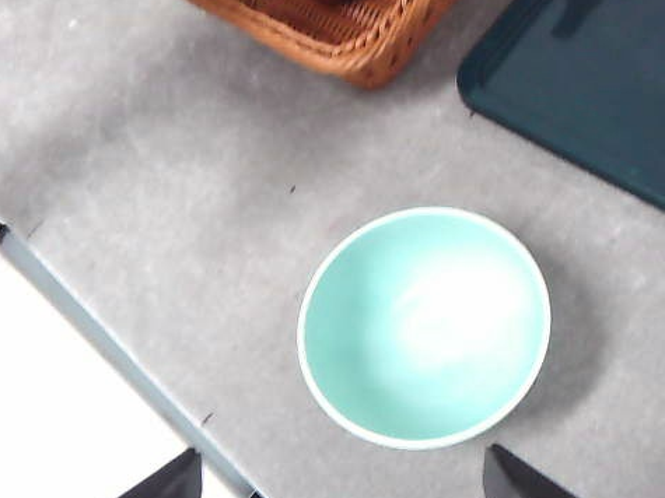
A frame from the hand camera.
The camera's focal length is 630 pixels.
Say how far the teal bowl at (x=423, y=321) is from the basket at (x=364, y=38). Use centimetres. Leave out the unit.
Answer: 16.3
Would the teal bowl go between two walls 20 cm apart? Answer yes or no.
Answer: Yes.
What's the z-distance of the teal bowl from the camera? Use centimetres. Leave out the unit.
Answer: 35.7
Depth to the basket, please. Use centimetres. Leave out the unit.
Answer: 35.8
